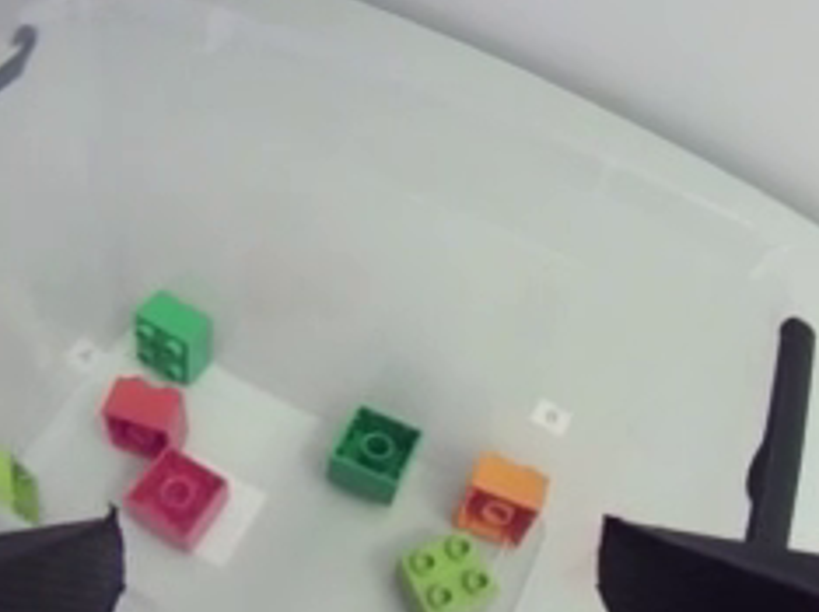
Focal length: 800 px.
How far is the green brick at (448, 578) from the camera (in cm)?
32.4
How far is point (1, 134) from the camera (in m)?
0.266
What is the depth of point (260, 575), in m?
0.323
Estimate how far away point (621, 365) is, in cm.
27.4
